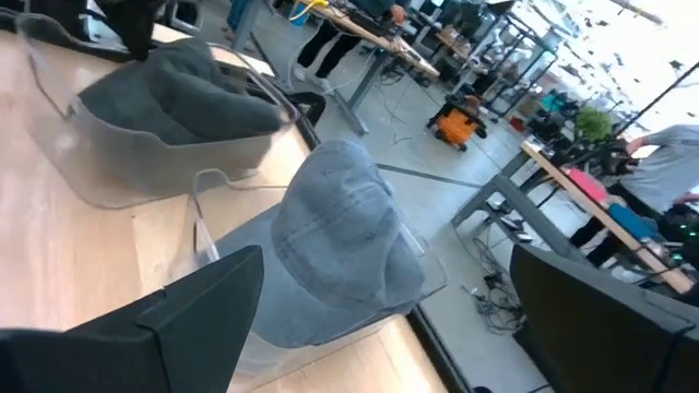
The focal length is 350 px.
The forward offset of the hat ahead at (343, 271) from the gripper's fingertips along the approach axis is 6.5 inches.
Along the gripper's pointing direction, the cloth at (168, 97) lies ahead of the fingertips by 10.4 inches.
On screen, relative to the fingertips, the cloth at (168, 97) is higher.
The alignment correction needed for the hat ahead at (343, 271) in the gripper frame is 0.7 inches to the left and 4.3 inches down.
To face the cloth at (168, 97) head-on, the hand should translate 7.5 inches to the left and 1.1 inches up.
